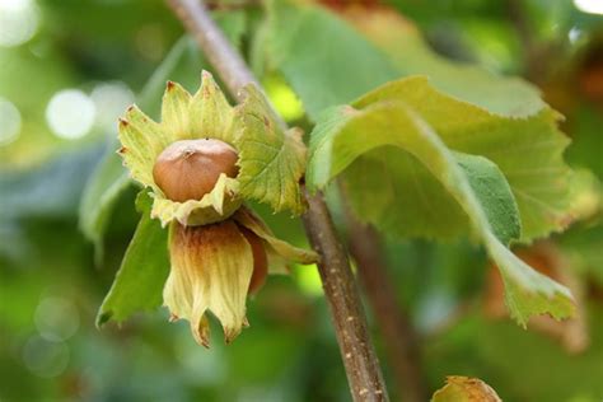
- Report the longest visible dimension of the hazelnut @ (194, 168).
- about 0.017m
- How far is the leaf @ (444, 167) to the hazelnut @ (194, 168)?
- about 0.049m
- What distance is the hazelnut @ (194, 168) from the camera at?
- about 0.304m
